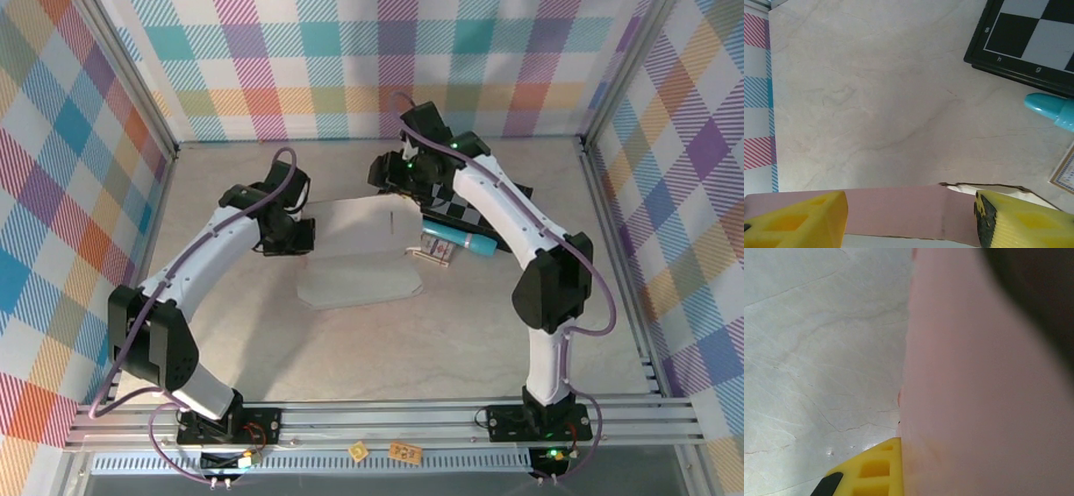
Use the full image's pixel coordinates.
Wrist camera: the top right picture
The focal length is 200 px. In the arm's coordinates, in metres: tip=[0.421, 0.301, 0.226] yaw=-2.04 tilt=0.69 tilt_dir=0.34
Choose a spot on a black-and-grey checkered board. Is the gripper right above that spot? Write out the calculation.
Black-and-grey checkered board: pixel (1027, 41)
Where the gripper would land: (924, 191)
Error right in the image ~ 0.048 m
Error up in the image ~ 0.118 m
Image right, in the arm's axes = (cos(yaw), sin(yaw)) = (cos(-2.04), sin(-2.04)) = (-0.452, -0.892)
Image up, in the arm's axes = (-sin(yaw), cos(yaw)) = (0.892, -0.452)
Move = error right * image right + error up * image up = 0.048 * (-0.452, -0.892) + 0.118 * (0.892, -0.452) = (0.084, -0.096) m
Target = tip + move = (0.421, 0.301) + (0.084, -0.096) = (0.505, 0.205) m
Distance to move = sqrt(0.084**2 + (-0.096)**2) = 0.128 m
Lined up (within 0.02 m)? 0.128 >= 0.02, so no
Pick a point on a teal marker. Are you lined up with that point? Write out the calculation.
Teal marker: pixel (1050, 108)
Where the gripper would land: (924, 191)
Error right in the image ~ 0.068 m
Error up in the image ~ 0.050 m
Image right, in the arm's axes = (cos(yaw), sin(yaw)) = (cos(-2.04), sin(-2.04)) = (-0.452, -0.892)
Image up, in the arm's axes = (-sin(yaw), cos(yaw)) = (0.892, -0.452)
Move = error right * image right + error up * image up = 0.068 * (-0.452, -0.892) + 0.050 * (0.892, -0.452) = (0.014, -0.083) m
Target = tip + move = (0.421, 0.301) + (0.014, -0.083) = (0.435, 0.218) m
Distance to move = sqrt(0.014**2 + (-0.083)**2) = 0.084 m
Lined up (within 0.02 m)? 0.084 >= 0.02, so no
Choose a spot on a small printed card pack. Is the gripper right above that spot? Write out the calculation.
Small printed card pack: pixel (1066, 173)
Where the gripper would land: (924, 191)
Error right in the image ~ 0.082 m
Error up in the image ~ -0.019 m (as if seen from straight overhead; perspective puts the point's pixel above the landing spot)
Image right, in the arm's axes = (cos(yaw), sin(yaw)) = (cos(-2.04), sin(-2.04)) = (-0.452, -0.892)
Image up, in the arm's axes = (-sin(yaw), cos(yaw)) = (0.892, -0.452)
Move = error right * image right + error up * image up = 0.082 * (-0.452, -0.892) + (-0.019) * (0.892, -0.452) = (-0.054, -0.065) m
Target = tip + move = (0.421, 0.301) + (-0.054, -0.065) = (0.367, 0.236) m
Distance to move = sqrt((-0.054)**2 + (-0.065)**2) = 0.085 m
Lined up (within 0.02 m)? 0.085 >= 0.02, so no
